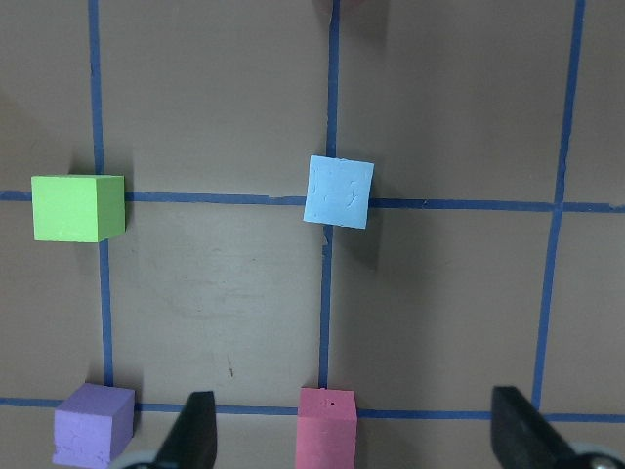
[request] Of the two, pixel <556, 30> and pixel <270, 449>, which is closest to the camera?
[reply] pixel <556, 30>
[request] What's the distance from my viewpoint to pixel <224, 195>?
[reply] About 475 millimeters.
[request] Along the viewing direction, how far away is pixel <62, 261>?
[reply] 487 millimeters from the camera.
[request] Let me check the distance from pixel <316, 265> to pixel <270, 449>.
[reply] Close to 224 millimeters.
[request] Pixel <316, 265> is how far from the camera?
[reply] 485 millimeters or so.
[request] If you stretched a string from pixel <224, 195> straight to pixel <62, 261>, how long would it be?
[reply] Somewhere around 191 millimeters.
